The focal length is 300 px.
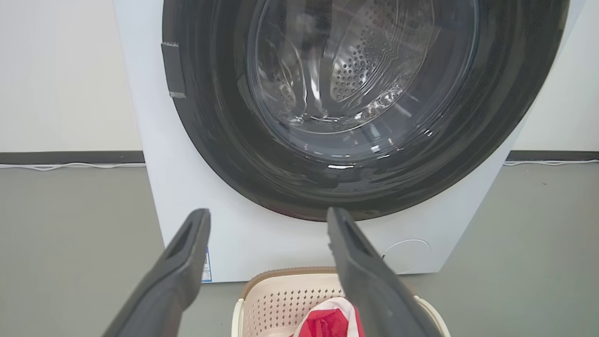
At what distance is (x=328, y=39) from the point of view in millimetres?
420

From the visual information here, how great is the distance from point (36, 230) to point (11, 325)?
11.29 inches

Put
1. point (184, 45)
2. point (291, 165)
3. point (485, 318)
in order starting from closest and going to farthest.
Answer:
point (184, 45) < point (291, 165) < point (485, 318)

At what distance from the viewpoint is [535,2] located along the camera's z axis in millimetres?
359

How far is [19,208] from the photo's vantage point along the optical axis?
765 mm

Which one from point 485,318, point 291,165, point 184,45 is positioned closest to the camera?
point 184,45

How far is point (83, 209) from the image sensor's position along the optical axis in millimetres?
790

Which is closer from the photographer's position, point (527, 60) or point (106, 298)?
point (527, 60)

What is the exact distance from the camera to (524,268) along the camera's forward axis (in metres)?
0.758

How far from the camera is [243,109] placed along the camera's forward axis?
40.8cm

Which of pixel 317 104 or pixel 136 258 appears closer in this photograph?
pixel 317 104

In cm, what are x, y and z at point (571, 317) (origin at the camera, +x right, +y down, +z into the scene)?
(58.8, 32.2, 65.1)

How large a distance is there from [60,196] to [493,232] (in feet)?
4.175

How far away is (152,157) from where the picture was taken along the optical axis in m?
0.428

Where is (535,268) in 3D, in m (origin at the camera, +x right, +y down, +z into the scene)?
(0.582, 0.249, 0.758)

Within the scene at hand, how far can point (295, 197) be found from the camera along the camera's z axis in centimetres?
47.8

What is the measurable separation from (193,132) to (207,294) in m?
0.390

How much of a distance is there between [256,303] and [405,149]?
0.361 m

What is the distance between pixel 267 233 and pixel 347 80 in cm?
30.5

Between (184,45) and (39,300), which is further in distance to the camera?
(39,300)

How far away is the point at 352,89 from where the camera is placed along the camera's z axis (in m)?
0.467

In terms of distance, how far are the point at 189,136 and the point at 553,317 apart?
0.824m

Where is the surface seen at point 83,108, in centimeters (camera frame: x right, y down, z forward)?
(-69.2, -19.4, 88.2)
